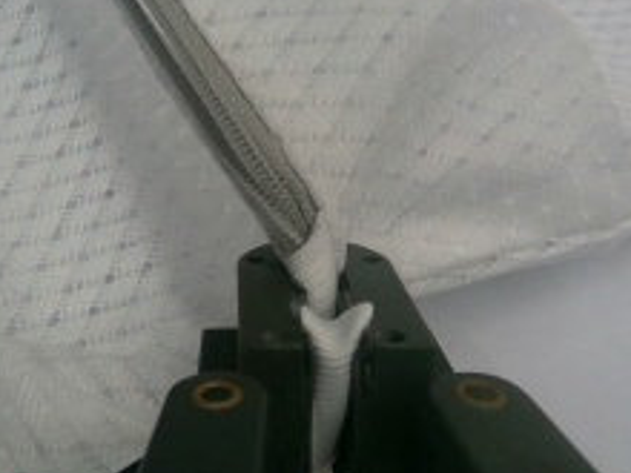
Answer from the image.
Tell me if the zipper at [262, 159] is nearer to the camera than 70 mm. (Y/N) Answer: N
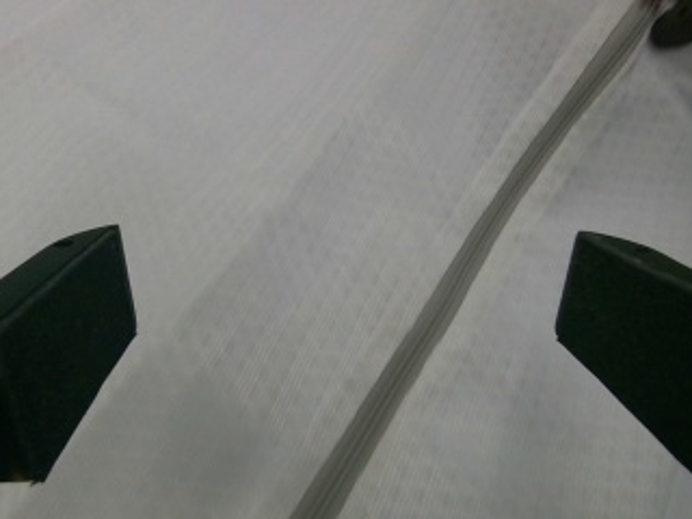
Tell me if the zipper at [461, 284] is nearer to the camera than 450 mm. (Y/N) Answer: Y
